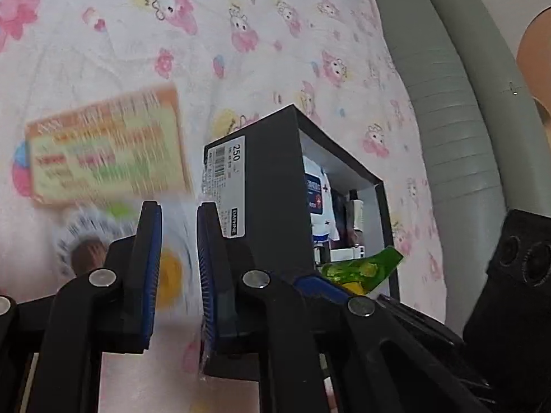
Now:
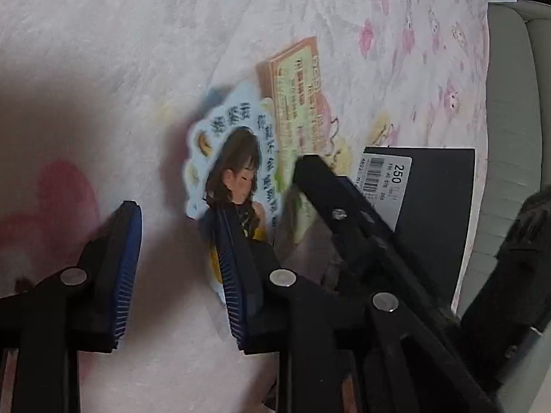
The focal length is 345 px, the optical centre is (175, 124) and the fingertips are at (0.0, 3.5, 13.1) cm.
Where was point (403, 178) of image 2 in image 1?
[241, 153]
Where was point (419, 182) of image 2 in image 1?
[254, 151]
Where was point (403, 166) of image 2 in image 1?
[239, 144]
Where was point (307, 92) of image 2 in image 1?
[100, 124]
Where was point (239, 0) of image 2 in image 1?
[23, 89]
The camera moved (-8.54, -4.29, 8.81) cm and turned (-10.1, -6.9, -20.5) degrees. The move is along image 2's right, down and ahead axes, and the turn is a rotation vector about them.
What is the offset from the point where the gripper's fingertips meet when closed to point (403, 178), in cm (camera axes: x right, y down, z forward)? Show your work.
Same point in image 1: (241, 153)
Lens distortion: too large to triangulate
Depth ≈ 22.8 cm
Right of the camera ≈ 18.1 cm
Down from the camera ≈ 4.3 cm
From the fingertips = (right, down, depth) - fingertips = (18.1, 4.3, 22.8) - (0.0, 3.5, 13.1) = (18.1, 0.8, 9.7) cm
Between the fingers? no
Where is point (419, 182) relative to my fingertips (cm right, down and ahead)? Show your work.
Same point in image 1: (254, 151)
Lens distortion: too large to triangulate
Depth ≈ 21.7 cm
Right of the camera ≈ 19.0 cm
Down from the camera ≈ 4.5 cm
From the fingertips = (right, down, depth) - fingertips = (19.0, 4.5, 21.7) - (0.0, 3.5, 13.1) = (19.0, 1.0, 8.6) cm
Between the fingers? no
